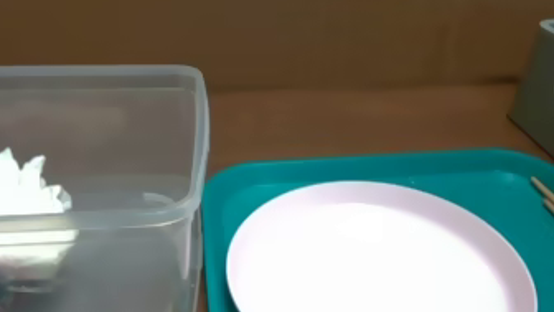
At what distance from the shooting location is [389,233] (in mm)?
382

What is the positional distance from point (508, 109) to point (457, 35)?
0.345ft

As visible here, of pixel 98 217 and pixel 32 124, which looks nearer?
pixel 98 217

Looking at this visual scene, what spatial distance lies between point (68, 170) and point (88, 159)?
19 mm

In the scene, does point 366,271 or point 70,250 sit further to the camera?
point 366,271

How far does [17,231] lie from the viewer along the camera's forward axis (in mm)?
223

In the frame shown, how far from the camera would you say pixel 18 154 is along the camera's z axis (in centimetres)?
39.5

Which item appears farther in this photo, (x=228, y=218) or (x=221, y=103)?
(x=221, y=103)

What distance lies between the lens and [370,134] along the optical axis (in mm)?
532

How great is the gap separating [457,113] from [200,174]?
0.399 meters

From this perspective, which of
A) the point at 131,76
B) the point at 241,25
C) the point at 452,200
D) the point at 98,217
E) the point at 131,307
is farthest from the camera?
the point at 241,25

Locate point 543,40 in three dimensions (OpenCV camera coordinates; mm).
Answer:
(258, -112, 518)

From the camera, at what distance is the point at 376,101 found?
1.969 ft

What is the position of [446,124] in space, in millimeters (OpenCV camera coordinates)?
(175, -32, 555)

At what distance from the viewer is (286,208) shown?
1.255 feet

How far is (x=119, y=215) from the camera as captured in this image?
230mm

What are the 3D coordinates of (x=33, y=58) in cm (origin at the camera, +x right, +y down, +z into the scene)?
(-25.9, -10.3, 57.1)

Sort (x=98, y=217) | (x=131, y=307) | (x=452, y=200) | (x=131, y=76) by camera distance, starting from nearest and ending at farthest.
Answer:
(x=98, y=217)
(x=131, y=307)
(x=131, y=76)
(x=452, y=200)

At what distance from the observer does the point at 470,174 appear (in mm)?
463

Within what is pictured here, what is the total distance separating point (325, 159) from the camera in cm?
44.7

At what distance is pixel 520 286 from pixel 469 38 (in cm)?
38.4

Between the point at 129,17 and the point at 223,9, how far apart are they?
9.8 cm

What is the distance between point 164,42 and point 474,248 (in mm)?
386
